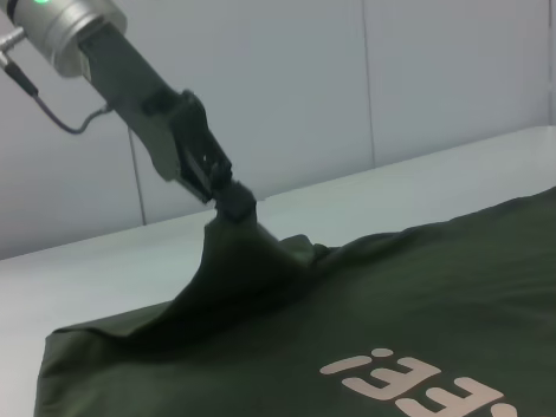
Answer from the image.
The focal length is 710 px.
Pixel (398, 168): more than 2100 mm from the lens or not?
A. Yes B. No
B
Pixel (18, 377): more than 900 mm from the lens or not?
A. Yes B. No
B
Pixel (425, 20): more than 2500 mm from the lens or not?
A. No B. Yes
A
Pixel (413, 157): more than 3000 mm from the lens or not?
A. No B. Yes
A
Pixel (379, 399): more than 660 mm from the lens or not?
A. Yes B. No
B
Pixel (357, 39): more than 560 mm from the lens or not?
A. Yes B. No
A
